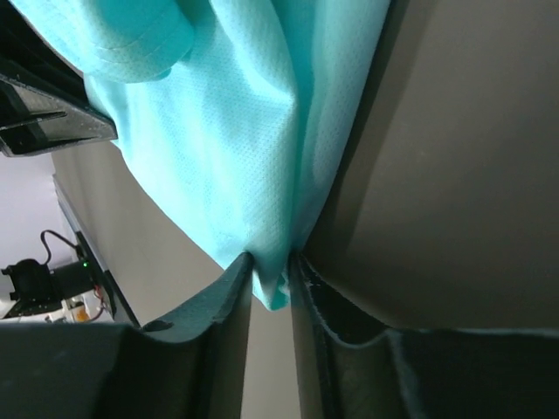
> As seen in the photo, which lies farther from the camera: the spot at pixel (264, 206) or the spot at pixel (333, 79)?
The spot at pixel (264, 206)
> distance camera the spot at pixel (481, 290)
[inches]
Around 3.6 inches
> Estimate depth: the spot at pixel (396, 263). [inches]
Around 4.3 inches
